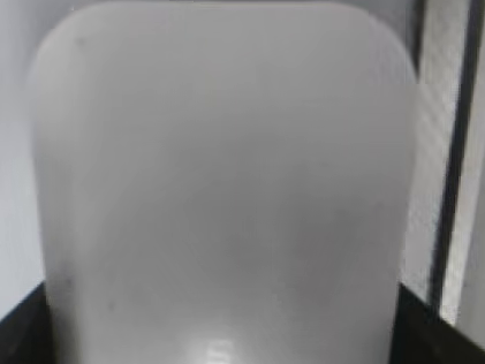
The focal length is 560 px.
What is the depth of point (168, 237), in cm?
9.5
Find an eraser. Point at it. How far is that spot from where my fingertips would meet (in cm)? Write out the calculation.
Where the fingertips would meet: pixel (218, 310), depth ≈ 12.1 cm
Eraser: pixel (221, 144), depth ≈ 9.1 cm
Ahead = object depth − fingertip depth = 9.1 − 12.1 = -3.0 cm
Right of the fingertips ≈ 0.1 cm
Down from the fingertips ≈ -3.3 cm
Straight-line distance = √(ahead² + right² + down²) = √((-3.0)² + 0.1² + (-3.3)²) = 4.5 cm
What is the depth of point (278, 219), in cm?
9.4
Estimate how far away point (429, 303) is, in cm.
15.3
